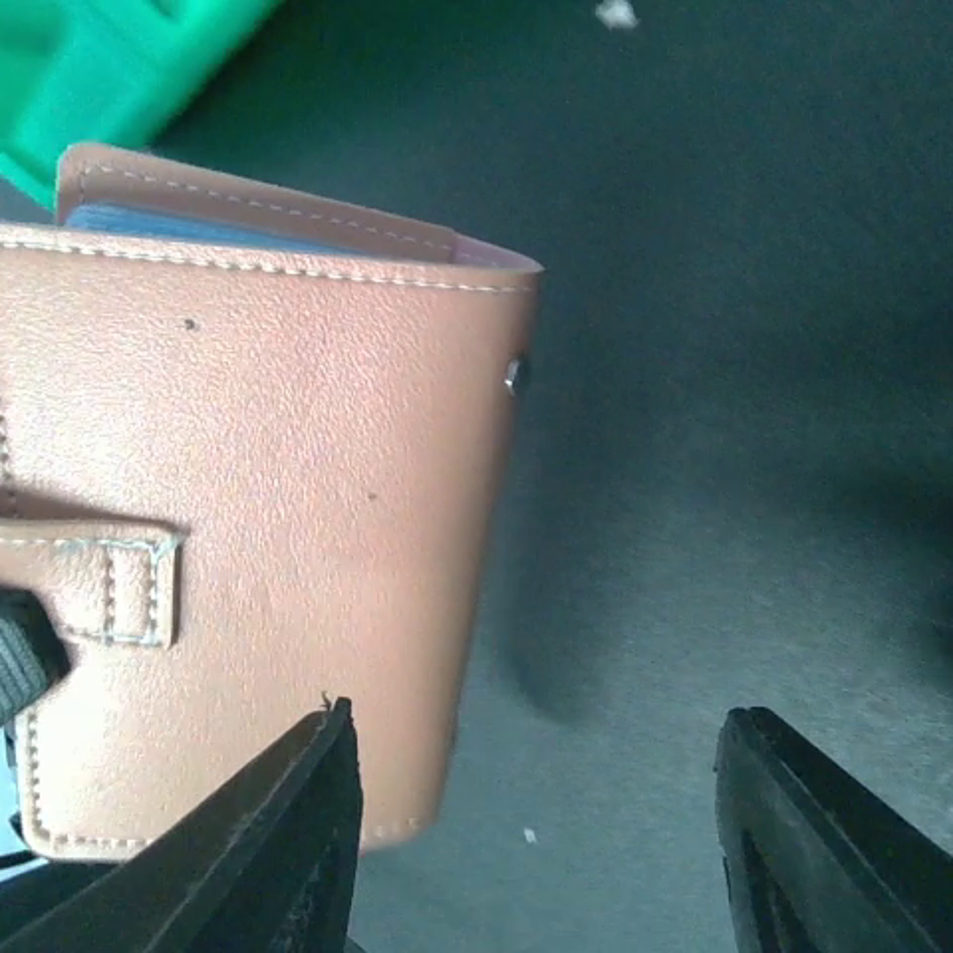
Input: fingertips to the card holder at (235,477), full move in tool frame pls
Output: 4.5 cm left, 2.2 cm up, 3.1 cm forward
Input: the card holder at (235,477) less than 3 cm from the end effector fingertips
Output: No
